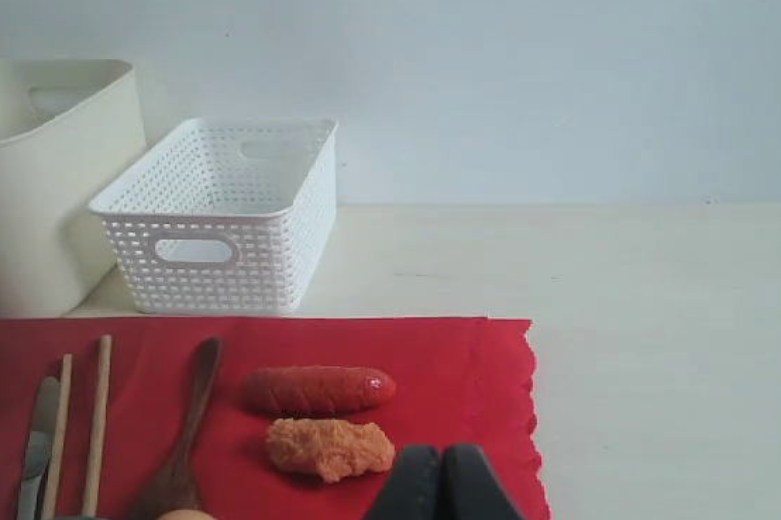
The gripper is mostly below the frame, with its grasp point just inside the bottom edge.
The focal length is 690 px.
Seen from the wrist camera, the metal knife is offset from the fingertips by 228 millimetres left.
Seen from the wrist camera, the red cloth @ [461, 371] is offset from the fingertips by 19 millimetres right.
Seen from the wrist camera, the white lattice basket @ [220, 220] is offset from the fingertips by 146 millimetres left.
Moving straight along its axis, the tool tip reaches the level of the red cloth after 309 millimetres.
